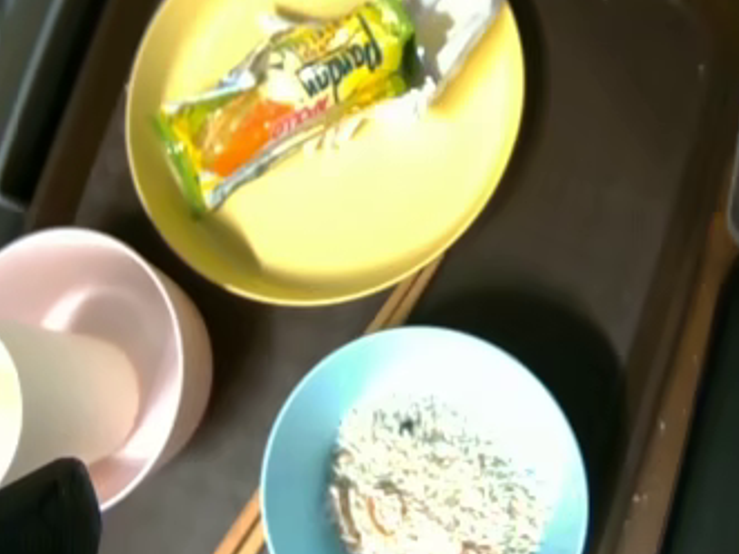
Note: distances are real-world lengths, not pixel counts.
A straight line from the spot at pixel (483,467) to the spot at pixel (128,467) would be 15.9 centimetres long.
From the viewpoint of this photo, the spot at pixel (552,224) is 30.2 centimetres away.
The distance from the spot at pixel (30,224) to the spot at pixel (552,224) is 25.1 centimetres.
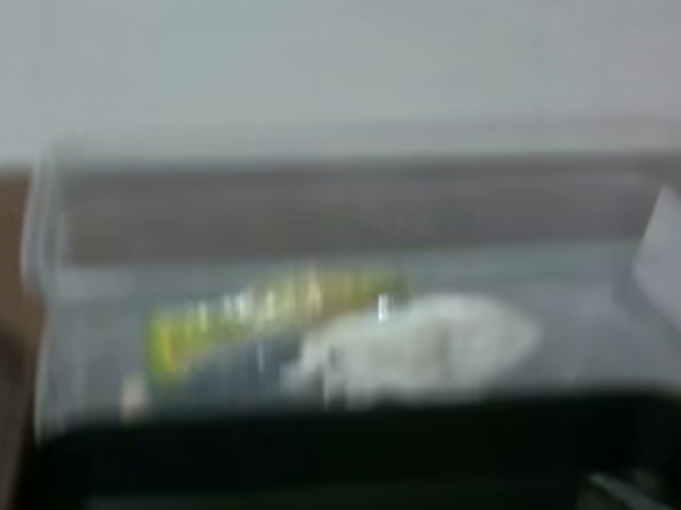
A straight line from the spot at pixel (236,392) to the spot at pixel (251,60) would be 30.6 centimetres long.
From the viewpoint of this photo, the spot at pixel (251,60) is 58.7 centimetres away.
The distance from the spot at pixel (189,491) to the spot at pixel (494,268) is 21.2 centimetres.
